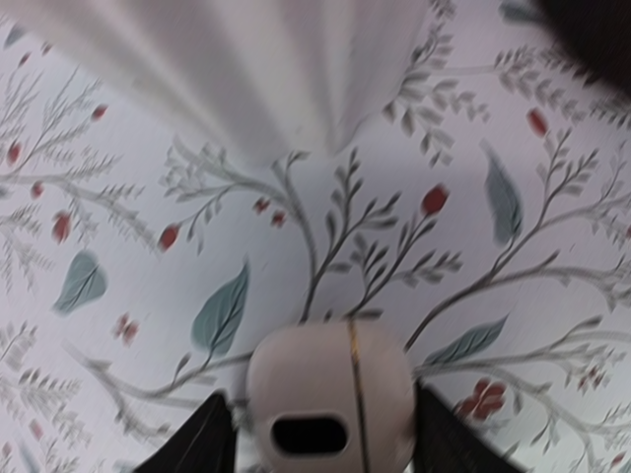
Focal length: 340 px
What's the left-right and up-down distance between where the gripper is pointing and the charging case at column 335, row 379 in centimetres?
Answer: 0.3 to the right, 2.0 up
